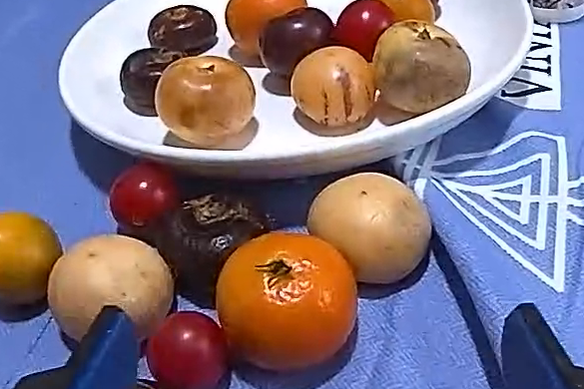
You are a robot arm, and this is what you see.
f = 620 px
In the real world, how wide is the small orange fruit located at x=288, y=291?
4.3 cm
